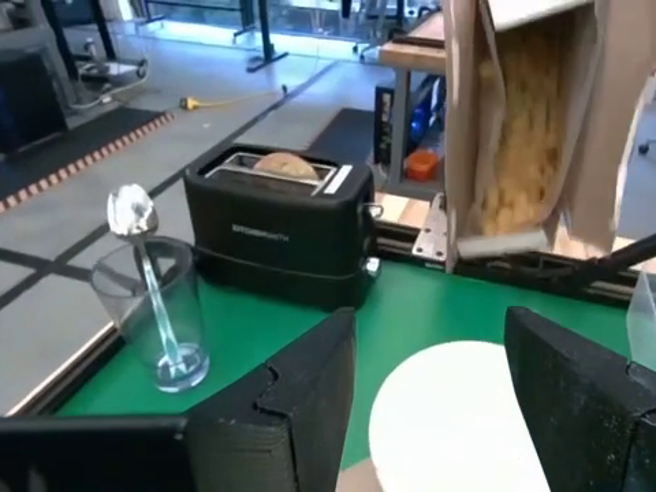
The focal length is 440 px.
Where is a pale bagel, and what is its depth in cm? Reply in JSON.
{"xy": [284, 167], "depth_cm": 54.6}
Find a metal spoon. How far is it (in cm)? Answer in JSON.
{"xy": [141, 260], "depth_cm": 42.7}
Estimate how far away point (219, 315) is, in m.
0.56
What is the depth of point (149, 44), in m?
4.94
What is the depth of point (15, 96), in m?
2.69
